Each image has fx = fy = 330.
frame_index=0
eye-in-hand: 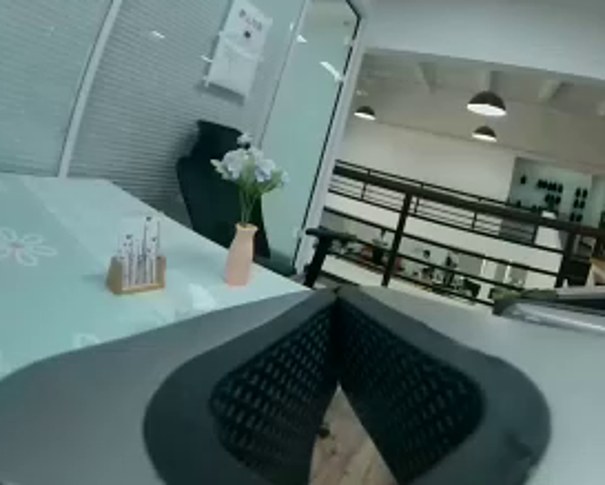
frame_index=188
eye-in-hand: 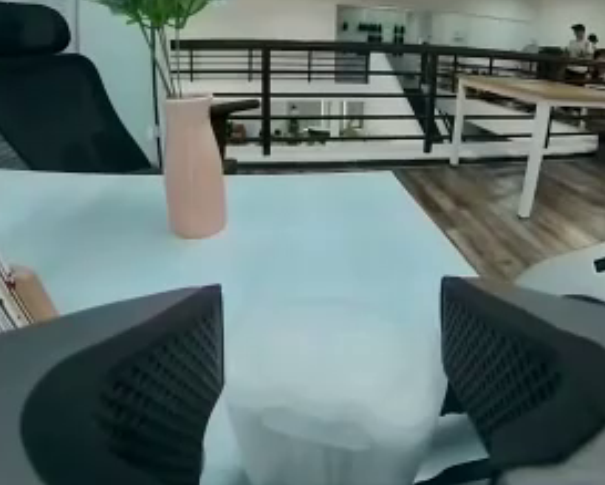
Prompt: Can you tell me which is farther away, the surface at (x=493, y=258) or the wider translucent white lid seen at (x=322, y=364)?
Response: the surface at (x=493, y=258)

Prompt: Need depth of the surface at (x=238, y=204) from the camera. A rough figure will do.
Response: about 39cm

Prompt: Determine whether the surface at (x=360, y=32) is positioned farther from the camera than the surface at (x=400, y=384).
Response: yes

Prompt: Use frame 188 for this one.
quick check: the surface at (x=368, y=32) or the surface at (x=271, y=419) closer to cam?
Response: the surface at (x=271, y=419)

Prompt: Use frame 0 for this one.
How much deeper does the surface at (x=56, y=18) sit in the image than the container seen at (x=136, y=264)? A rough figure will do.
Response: about 15cm

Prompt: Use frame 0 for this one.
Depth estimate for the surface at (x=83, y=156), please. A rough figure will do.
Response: about 109cm

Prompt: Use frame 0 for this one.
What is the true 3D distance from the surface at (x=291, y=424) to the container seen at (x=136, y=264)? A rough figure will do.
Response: about 61cm

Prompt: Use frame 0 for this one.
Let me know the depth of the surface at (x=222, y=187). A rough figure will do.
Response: about 152cm

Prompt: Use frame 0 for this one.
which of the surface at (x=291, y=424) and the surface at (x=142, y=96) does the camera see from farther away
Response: the surface at (x=142, y=96)

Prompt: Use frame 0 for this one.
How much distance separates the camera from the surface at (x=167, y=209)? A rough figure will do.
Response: about 154cm

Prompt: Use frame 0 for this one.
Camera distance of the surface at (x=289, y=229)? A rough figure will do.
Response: about 278cm

